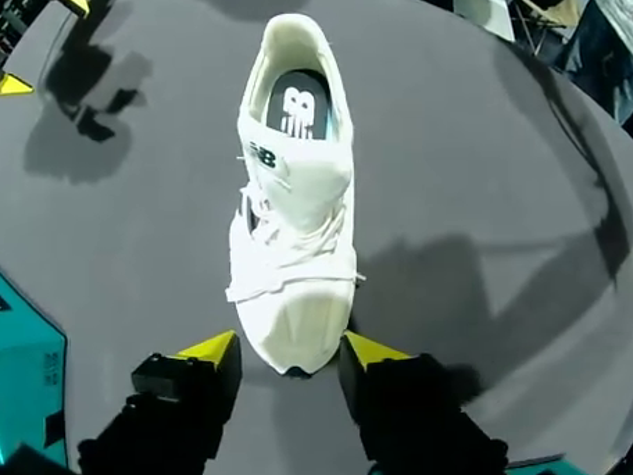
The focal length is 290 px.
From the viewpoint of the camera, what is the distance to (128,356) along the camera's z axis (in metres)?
0.257

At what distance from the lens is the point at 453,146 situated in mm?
291

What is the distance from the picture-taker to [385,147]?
289 mm

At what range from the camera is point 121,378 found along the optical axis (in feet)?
0.831

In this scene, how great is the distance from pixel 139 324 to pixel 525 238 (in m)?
0.441

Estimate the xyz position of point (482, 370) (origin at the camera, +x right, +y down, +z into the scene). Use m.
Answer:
(0.184, 0.147, 0.263)

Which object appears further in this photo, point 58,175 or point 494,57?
point 494,57

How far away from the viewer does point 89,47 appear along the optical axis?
12.02 inches

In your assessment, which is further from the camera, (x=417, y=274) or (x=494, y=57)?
(x=494, y=57)

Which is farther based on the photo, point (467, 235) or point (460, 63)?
point (460, 63)

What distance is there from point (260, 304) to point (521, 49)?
526mm

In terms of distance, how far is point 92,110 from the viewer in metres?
0.291

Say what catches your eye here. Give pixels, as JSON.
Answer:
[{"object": "shoe", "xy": [293, 203]}]

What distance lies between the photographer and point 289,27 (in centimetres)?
18.1

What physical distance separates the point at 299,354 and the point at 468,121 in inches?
12.14

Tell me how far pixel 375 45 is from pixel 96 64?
0.418 metres

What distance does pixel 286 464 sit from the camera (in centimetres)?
24.7

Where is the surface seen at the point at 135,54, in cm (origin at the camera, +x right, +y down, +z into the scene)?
(-25.8, -26.2, 30.2)
